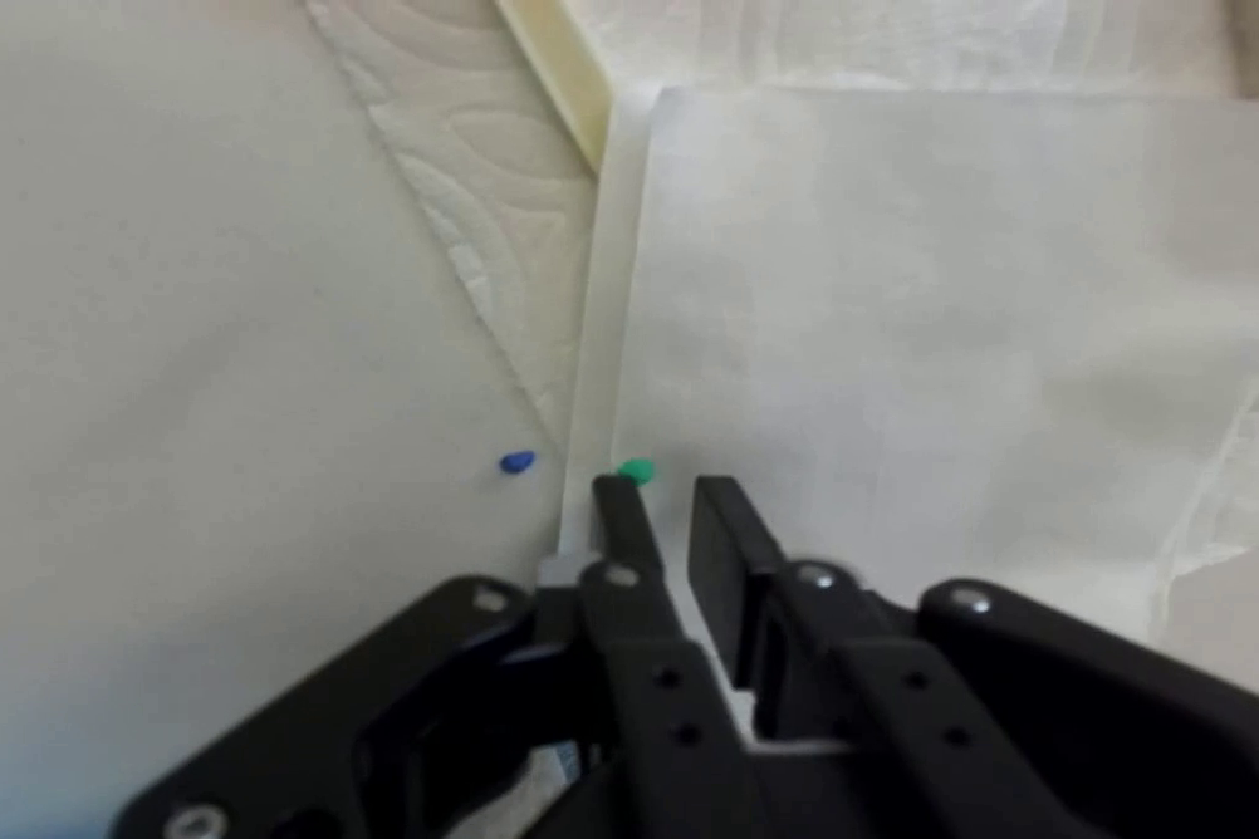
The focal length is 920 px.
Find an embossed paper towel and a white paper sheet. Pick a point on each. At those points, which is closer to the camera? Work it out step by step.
Embossed paper towel: pixel (425, 52), depth ~ 15.1 cm
White paper sheet: pixel (956, 337), depth ~ 17.6 cm
Comparison: 15.1 < 17.6
Closer to the camera: embossed paper towel
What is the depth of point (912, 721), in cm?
9.2
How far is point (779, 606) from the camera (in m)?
0.131
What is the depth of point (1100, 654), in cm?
11.0
